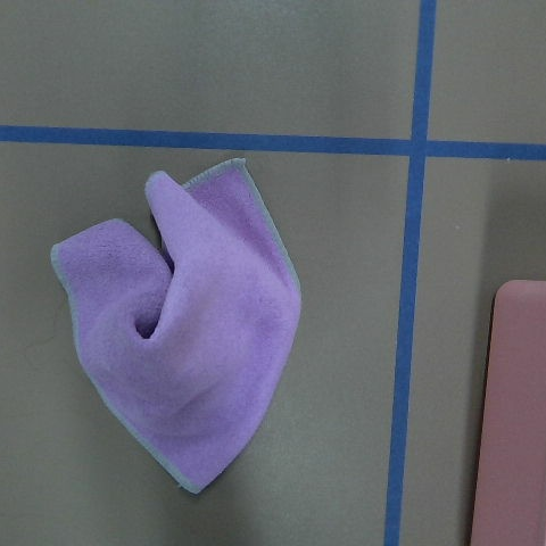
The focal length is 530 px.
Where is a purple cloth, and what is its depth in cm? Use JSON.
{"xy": [185, 327], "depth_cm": 26.8}
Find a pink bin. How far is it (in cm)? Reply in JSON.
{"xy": [537, 494], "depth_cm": 25.9}
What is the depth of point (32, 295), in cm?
34.8
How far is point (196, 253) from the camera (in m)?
0.27
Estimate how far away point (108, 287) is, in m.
0.33
